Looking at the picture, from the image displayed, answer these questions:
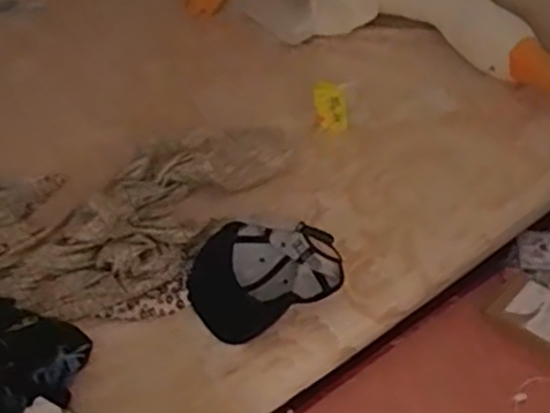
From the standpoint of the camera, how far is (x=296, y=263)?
1253 millimetres

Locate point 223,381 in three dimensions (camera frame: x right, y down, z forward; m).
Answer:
(-0.083, 0.281, 1.172)

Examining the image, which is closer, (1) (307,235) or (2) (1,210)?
(1) (307,235)

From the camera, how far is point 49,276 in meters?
1.302

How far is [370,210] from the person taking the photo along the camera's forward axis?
1.396 meters

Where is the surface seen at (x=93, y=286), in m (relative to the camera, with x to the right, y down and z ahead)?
(-0.311, 0.139, 1.281)

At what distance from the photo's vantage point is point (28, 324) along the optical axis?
1.243 m

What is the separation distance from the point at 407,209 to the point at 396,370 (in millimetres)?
340

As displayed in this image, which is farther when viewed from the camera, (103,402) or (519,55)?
(519,55)

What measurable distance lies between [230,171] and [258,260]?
0.263 metres

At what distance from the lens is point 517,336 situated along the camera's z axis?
1236 mm

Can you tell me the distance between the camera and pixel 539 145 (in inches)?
60.22

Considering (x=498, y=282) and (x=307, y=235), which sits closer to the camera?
(x=307, y=235)

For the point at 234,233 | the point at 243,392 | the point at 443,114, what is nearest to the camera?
the point at 243,392

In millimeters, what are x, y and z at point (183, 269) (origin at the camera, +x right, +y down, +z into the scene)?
(-158, 110, 1282)

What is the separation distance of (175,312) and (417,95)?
779 mm

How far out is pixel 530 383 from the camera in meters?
1.182

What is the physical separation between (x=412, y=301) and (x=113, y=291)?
51.8cm

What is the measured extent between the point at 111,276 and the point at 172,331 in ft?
0.482

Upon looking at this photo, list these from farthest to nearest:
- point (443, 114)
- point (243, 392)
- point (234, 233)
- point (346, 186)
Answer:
point (443, 114) > point (346, 186) > point (234, 233) > point (243, 392)

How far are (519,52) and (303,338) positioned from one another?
34.92 inches

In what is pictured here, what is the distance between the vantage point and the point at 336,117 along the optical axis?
1562 mm

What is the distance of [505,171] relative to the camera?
58.64 inches
